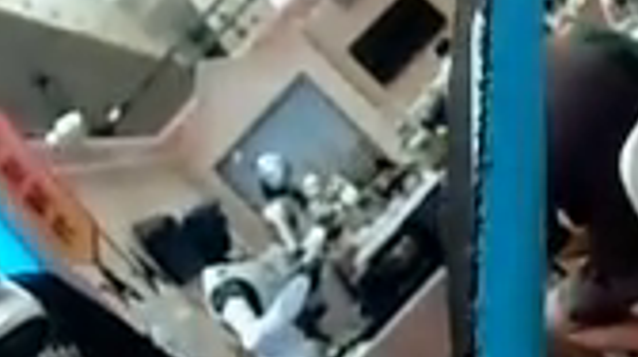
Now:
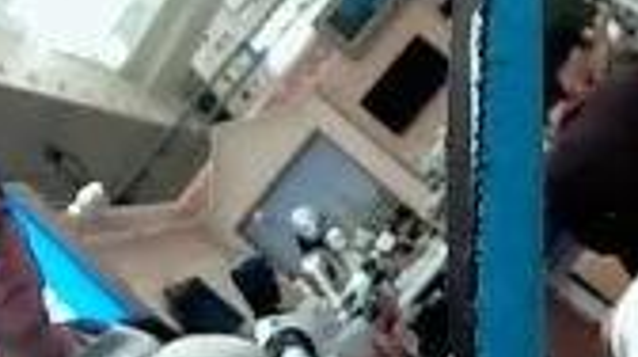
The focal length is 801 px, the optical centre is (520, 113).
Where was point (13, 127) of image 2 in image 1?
[2, 51]
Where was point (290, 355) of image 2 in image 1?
[233, 305]
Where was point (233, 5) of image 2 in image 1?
out of view
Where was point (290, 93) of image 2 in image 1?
[278, 34]
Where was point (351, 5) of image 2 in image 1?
out of view
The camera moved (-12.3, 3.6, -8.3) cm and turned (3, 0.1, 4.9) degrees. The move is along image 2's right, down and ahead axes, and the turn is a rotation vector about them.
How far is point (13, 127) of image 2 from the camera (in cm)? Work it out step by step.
Match in image 1: (2, 51)
Lens distortion: too large to triangulate
Depth by eye ≈ 611.1 cm
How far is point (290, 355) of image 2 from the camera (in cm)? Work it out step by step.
Match in image 1: (233, 305)
Lens distortion: too large to triangulate
Depth by eye ≈ 284.7 cm
